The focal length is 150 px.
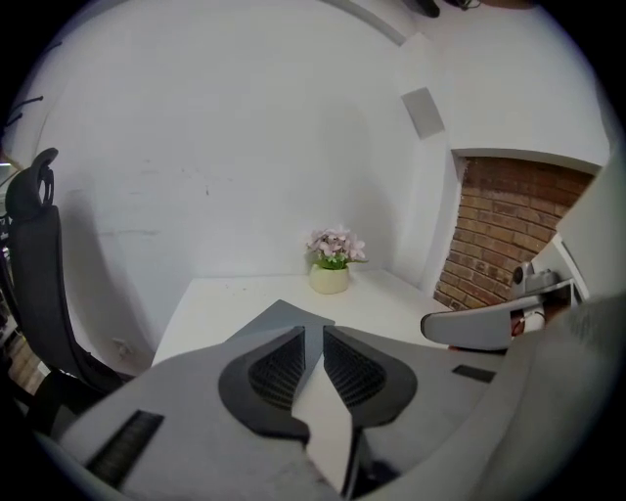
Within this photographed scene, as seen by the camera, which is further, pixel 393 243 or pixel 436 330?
pixel 393 243

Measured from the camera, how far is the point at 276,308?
346mm

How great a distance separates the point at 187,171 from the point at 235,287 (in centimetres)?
36.6

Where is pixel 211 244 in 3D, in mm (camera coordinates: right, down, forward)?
(-315, -18, 399)

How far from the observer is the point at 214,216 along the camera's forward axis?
381 mm

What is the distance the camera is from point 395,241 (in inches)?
27.98

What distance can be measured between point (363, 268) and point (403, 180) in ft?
1.562

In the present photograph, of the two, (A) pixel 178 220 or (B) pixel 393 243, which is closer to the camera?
(A) pixel 178 220

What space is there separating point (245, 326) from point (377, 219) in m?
0.620

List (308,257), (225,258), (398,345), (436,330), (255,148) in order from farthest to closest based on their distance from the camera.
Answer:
1. (308,257)
2. (225,258)
3. (255,148)
4. (436,330)
5. (398,345)

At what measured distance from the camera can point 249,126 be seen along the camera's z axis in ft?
1.111

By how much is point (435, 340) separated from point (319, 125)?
595 mm

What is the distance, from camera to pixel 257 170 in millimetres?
391

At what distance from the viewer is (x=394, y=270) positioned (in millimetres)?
770

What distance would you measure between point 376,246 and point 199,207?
0.701 metres

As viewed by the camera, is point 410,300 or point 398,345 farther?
point 410,300

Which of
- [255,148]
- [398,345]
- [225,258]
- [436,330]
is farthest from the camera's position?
[225,258]

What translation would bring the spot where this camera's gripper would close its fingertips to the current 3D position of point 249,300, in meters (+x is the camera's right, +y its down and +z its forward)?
(-0.177, 0.079, 0.246)

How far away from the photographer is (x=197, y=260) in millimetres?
392

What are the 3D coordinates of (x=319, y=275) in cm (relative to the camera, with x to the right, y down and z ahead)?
(1.4, 7.6, 43.7)

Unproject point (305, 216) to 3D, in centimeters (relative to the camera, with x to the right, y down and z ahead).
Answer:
(-3.1, -11.3, 49.1)

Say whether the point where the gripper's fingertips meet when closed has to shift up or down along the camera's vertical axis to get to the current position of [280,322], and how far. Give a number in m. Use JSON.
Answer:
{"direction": "down", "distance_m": 0.106}

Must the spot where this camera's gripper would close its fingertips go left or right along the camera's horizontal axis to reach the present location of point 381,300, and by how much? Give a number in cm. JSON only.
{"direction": "right", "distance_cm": 20.9}

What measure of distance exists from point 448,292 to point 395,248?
1.343ft

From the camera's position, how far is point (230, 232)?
0.412m

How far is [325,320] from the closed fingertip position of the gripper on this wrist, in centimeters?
24.9

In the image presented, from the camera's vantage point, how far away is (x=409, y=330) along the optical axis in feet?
1.021
